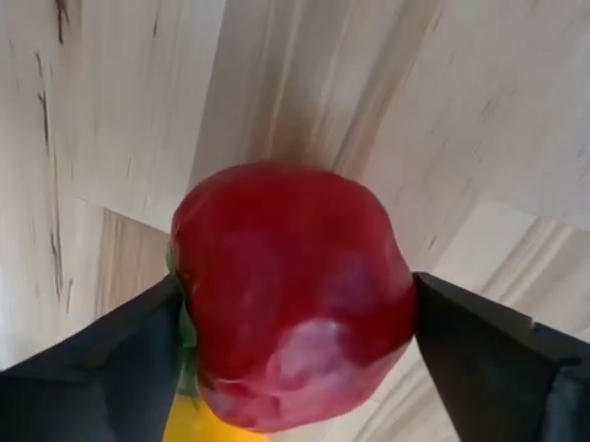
distance from camera to the fruit at (291, 295)?
Approximately 0.081 m
The spot at (465, 133) nearer to the lens than the spot at (381, 262)? Reply YES or NO.
NO
Length of the straight line joining the spot at (191, 355) and the worktop at (483, 111)?
Approximately 0.099 m
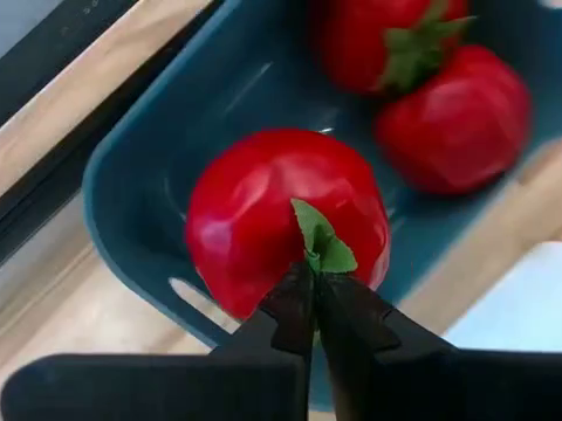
distance from camera to the red strawberry at (282, 234)?
Approximately 0.104 m
The spot at (24, 151) nearer to the lens than the spot at (137, 304)? Reply YES or NO.
YES
Length of the straight line joining the red strawberry at (282, 234) and the spot at (259, 205)?
Approximately 0.010 m
